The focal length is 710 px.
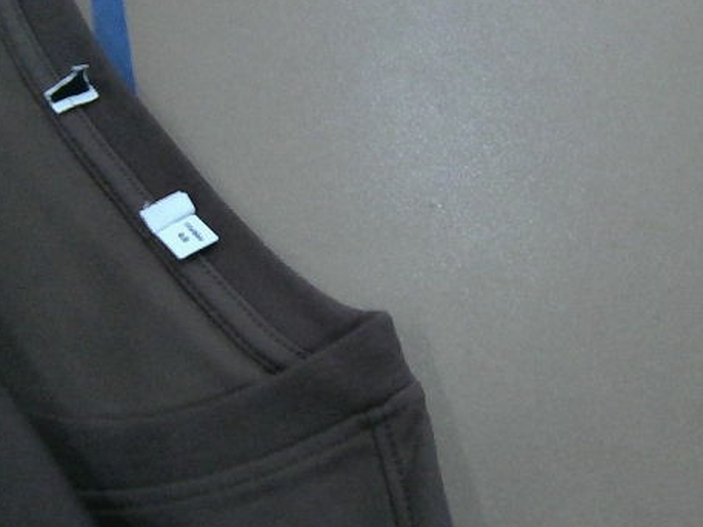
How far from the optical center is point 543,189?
7.76 inches

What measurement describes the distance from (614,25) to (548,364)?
0.113 m

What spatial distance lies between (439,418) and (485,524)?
0.085ft

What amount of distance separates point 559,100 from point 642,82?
26 mm

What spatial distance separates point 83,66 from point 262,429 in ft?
0.384

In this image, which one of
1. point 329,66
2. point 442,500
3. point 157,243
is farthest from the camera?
point 329,66

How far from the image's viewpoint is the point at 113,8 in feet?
0.729

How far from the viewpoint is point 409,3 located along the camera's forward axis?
0.736ft

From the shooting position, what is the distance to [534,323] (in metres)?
0.181

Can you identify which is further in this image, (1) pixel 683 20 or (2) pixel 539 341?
(1) pixel 683 20

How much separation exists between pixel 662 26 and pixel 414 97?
82 millimetres

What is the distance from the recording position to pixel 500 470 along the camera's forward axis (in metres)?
0.167

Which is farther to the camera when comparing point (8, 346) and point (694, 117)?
point (694, 117)

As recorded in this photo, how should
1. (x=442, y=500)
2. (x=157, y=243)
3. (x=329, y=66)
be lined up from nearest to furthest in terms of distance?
(x=442, y=500) → (x=157, y=243) → (x=329, y=66)

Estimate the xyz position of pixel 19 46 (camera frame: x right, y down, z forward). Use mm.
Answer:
(-100, -65, 215)

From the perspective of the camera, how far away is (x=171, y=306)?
182 mm

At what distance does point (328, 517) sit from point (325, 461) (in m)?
0.012

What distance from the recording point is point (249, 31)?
21.9 centimetres

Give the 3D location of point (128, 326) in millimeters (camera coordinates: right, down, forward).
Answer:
(-57, 16, 180)

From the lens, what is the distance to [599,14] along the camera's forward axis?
22.3cm

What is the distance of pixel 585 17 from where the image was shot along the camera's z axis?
0.730 feet

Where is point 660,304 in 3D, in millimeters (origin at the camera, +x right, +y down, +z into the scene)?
(80, 11, 184)

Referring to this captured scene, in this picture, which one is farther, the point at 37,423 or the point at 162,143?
the point at 162,143
